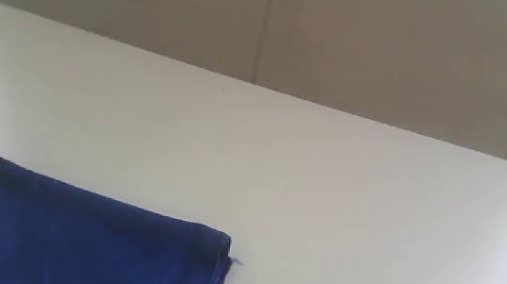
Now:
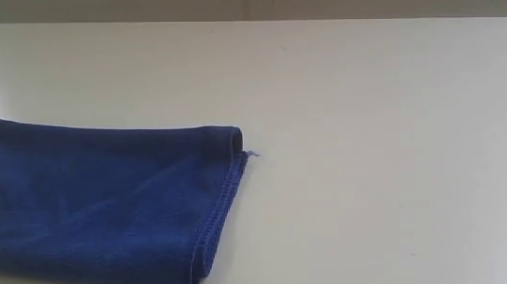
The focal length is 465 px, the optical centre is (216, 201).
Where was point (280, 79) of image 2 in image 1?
[279, 170]
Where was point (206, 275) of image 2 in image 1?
out of view
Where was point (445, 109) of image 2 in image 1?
[421, 254]
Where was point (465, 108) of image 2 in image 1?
[439, 257]
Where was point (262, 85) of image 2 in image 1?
[261, 173]
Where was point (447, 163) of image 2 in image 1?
out of view
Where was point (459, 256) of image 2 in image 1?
out of view
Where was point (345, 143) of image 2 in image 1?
[325, 270]
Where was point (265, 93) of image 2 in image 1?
[262, 185]
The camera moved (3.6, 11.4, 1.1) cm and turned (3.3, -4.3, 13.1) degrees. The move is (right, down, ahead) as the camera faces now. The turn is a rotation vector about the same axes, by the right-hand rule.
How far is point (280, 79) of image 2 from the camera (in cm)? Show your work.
In image 1: (279, 170)
Lens distortion: small
With the camera's turn undone = (279, 170) rotated by (-3.3, 4.3, -13.1) degrees = (309, 179)
Parallax in y = 179 - 79 = 100 px
Pixels from centre = 179 - 201 = -22 px
Depth = (focal length × move down - pixels from centre × move ahead) / parallax = (465 × 11.4 - (-22) × 1.1) / 100 = (5301 - (-24.2)) / 100 = 5325.2 / 100 = 53.3 cm
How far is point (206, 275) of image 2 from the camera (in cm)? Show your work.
In image 1: out of view, so can't triangulate
Estimated depth ≈ 31.5 cm
